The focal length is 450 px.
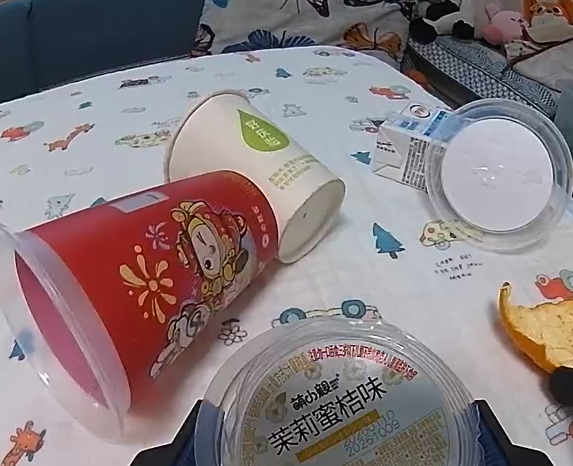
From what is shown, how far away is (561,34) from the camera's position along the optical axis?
911 millimetres

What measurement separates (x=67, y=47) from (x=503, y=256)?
117.5 cm

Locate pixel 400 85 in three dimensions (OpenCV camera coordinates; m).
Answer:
(0.121, -0.166, 0.466)

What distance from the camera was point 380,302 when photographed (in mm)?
225

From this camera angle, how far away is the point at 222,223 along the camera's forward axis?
7.16 inches

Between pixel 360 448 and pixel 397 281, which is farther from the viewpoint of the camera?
pixel 397 281

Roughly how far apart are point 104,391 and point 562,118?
3.159ft

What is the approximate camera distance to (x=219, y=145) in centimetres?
22.4

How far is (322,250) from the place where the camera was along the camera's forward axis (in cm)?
25.3

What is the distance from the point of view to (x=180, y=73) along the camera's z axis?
46.8 cm

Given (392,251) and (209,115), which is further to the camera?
(392,251)

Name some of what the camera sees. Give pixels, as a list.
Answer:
- clear cup [339, 445]

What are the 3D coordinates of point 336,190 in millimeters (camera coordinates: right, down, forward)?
(26, -22, 234)

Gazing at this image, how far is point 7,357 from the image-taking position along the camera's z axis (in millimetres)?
188

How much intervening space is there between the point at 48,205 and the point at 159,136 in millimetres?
111

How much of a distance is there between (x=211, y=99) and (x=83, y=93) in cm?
27.7

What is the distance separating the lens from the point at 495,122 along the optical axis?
260mm

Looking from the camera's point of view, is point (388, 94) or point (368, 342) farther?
point (388, 94)
